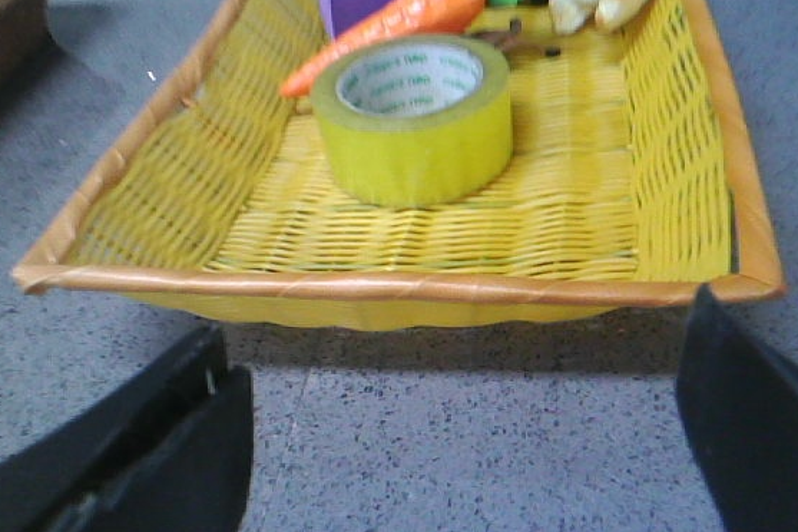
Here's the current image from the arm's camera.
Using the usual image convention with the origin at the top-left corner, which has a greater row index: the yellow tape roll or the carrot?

The yellow tape roll.

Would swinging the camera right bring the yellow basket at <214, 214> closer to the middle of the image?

No.

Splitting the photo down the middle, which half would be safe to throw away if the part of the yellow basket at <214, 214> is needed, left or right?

Right.

